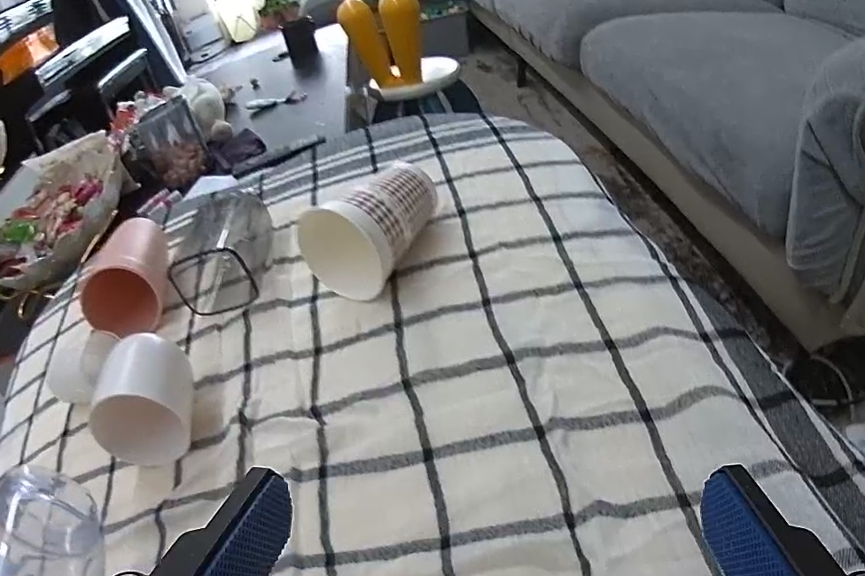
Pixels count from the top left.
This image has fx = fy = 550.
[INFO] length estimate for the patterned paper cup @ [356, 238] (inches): 4.0
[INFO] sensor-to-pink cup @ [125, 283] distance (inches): 14.8
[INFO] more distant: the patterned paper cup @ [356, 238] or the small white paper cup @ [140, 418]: patterned paper cup
